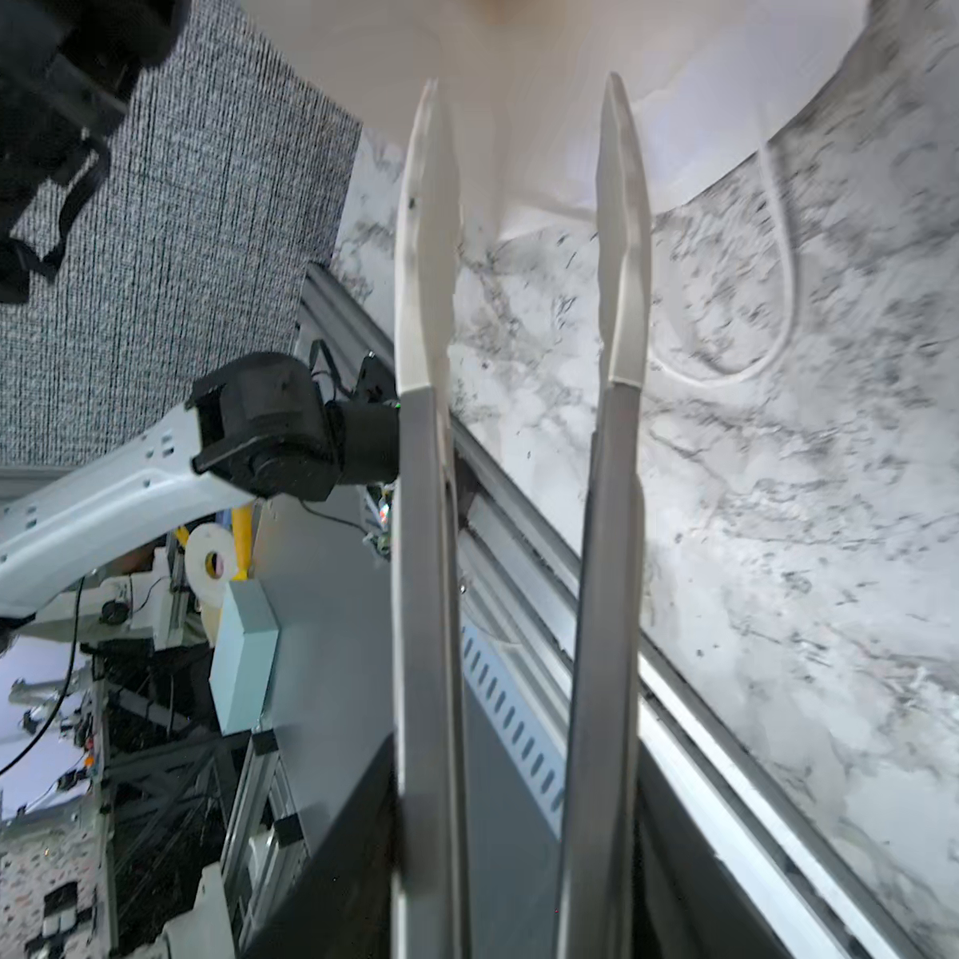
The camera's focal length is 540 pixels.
Can you tell me how I should move the hand, sideways, vertically and forward or back, to get to the bag at 725,68? Round it.
Answer:
4in to the right, 5in up, 9in forward.
